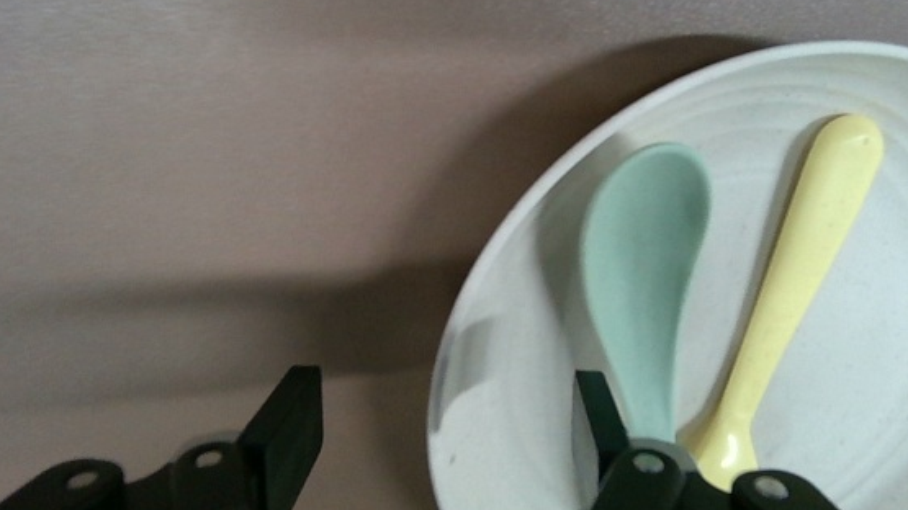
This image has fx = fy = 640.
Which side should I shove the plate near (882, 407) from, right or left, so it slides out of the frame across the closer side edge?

left

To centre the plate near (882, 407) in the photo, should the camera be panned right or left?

right

